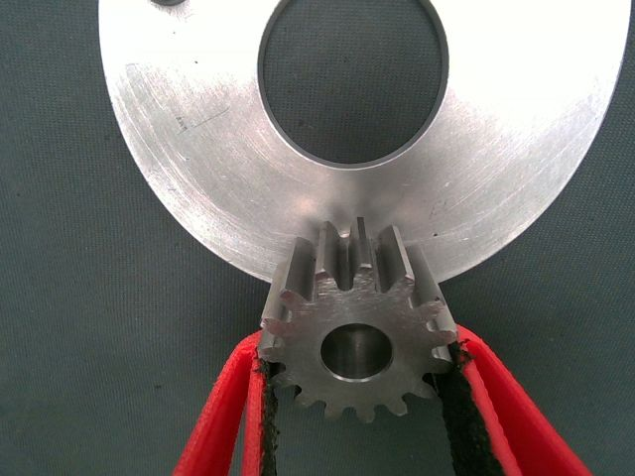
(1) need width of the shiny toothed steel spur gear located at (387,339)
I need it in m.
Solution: 0.038 m.
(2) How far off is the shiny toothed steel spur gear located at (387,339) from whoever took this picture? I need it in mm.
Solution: 80 mm.
